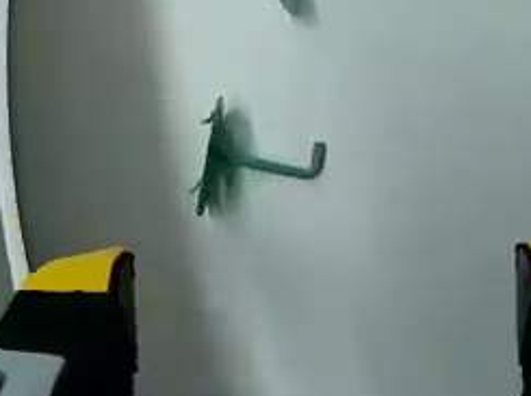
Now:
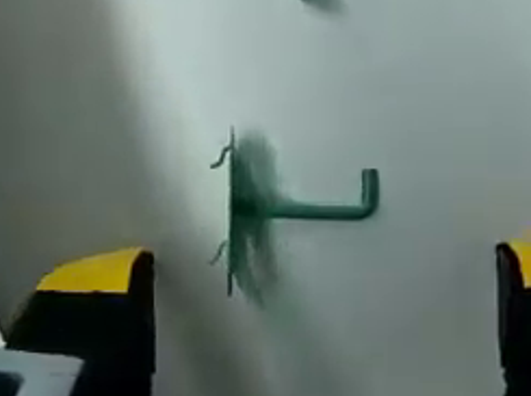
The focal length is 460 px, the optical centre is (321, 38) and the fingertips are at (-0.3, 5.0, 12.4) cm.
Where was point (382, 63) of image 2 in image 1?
[344, 67]
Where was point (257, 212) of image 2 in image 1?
[230, 161]
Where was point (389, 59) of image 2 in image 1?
[350, 64]
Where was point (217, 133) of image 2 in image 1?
[210, 100]
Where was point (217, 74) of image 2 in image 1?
[220, 61]
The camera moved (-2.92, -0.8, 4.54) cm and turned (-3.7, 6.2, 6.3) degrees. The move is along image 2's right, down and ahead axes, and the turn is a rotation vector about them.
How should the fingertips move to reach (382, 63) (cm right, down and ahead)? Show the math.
In image 1: (344, 67)
Lens distortion: small
Corrected for the turn = (344, 67) rotated by (3.7, -6.2, -6.3) degrees = (296, 37)
Disparity in x = 296 − 382 = -86 px
Pixels from centre = 296 − 321 = -25 px
Depth = (focal length × move right − pixels from centre × move ahead) ÷ disparity = (460 × (-2.92) − (-25) × 4.54) ÷ (-86) = (-1343.2 − (-113.5)) ÷ (-86) = -1229.7 ÷ (-86) = 14.3 cm
Right of the camera = (x − centre x) × depth ÷ focal length = (382 − 321) × 14.3 ÷ 460 = 1.9 cm
Down from the camera = (y − centre y) × depth ÷ focal length = (63 − 38) × 14.3 ÷ 460 = 0.8 cm
From the fingertips = (right, down, depth) − fingertips = (1.9, 0.8, 14.3) − (-0.3, 5.0, 12.4) = (2.2, -4.2, 1.9) cm
Would closing now pinch that exact spot? no
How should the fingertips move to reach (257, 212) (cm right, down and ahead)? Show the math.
In image 1: (230, 161)
Lens distortion: noticeable, but triangulation still works here
Corrected for the turn = (230, 161) rotated by (3.7, -6.2, -6.3) degrees = (192, 144)
Disparity in y = 144 − 212 = -68 px
Pixels from centre = 144 − 38 = 106 px
Depth = (focal length × move down − pixels from centre × move ahead) ÷ disparity = (460 × (-0.8) − 106 × 4.54) ÷ (-68) = (-368 − 481.24) ÷ (-68) = -849.24 ÷ (-68) = 12.5 cm
Right of the camera ≈ -1.8 cm
Down from the camera ≈ 5.0 cm
From the fingertips = (right, down, depth) − fingertips = (-1.8, 5.0, 12.5) − (-0.3, 5.0, 12.4) = (-1.5, 0.0, 0.1) cm
Would closing now pinch that exact spot? yes
